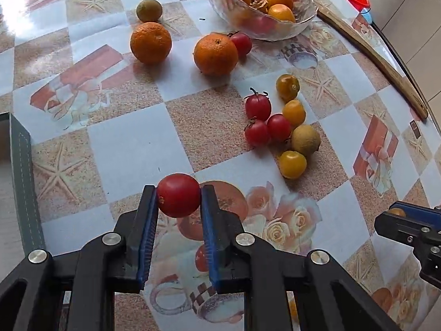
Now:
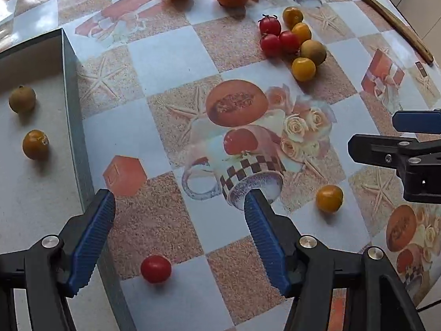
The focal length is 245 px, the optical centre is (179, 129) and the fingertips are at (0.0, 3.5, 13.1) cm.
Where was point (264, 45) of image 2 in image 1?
[250, 135]
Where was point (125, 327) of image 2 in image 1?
out of view
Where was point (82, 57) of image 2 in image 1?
[37, 140]
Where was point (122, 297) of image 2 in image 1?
out of view
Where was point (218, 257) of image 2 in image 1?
out of view
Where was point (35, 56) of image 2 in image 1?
out of view
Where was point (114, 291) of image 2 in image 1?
out of view
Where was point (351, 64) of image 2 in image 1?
[344, 143]
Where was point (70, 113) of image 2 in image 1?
[21, 224]
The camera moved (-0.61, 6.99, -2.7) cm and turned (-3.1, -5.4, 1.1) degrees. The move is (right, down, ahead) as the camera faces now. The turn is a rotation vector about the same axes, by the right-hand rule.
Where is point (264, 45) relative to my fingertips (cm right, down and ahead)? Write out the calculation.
Same point in image 1: (250, 135)
Lens distortion: too large to triangulate
Estimated depth: about 20.3 cm
Right of the camera: about 7.7 cm
Down from the camera: about -7.6 cm
Offset = (right, down, depth) - fingertips = (7.7, -7.6, 20.3) - (0.0, 3.5, 13.1) = (7.7, -11.1, 7.2) cm
Is that point where the fingertips would close? no
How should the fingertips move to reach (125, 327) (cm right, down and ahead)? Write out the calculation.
Same point in image 1: out of view, so can't triangulate
Estimated depth: about 11.2 cm
Right of the camera: about -3.3 cm
Down from the camera: about 12.2 cm
Offset = (right, down, depth) - fingertips = (-3.3, 12.2, 11.2) - (0.0, 3.5, 13.1) = (-3.3, 8.7, -1.9) cm
Is that point where the fingertips would close? no
